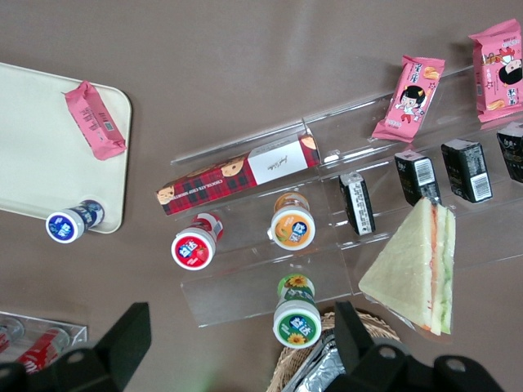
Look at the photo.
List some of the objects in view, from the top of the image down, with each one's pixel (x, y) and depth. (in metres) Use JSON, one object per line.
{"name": "pink snack package", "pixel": [497, 55], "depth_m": 0.415}
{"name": "pink snack package", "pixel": [418, 81], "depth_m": 0.430}
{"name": "pink snack package", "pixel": [85, 104], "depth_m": 0.500}
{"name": "red plaid cookie box", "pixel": [281, 158], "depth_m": 0.425}
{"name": "small black box", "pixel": [464, 161], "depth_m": 0.378}
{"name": "white tray", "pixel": [47, 166], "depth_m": 0.573}
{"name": "small black box", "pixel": [415, 171], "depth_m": 0.385}
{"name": "small black box", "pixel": [353, 188], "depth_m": 0.397}
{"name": "sandwich", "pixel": [412, 276], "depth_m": 0.342}
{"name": "clear plastic display rack", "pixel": [241, 281], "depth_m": 0.439}
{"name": "clear plastic bin", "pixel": [241, 293], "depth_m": 0.443}
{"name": "clear plastic bin", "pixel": [34, 327], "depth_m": 0.669}
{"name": "red can", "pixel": [51, 344], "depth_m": 0.623}
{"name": "wicker basket", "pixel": [289, 360], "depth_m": 0.592}
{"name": "silver foil package", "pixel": [324, 364], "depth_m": 0.555}

